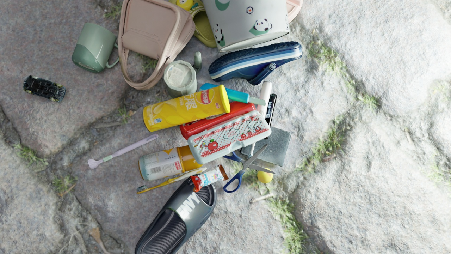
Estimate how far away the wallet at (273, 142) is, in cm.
87.1
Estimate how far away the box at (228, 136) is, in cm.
81.1
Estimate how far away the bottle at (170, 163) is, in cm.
82.3
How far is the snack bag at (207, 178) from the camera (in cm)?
81.5
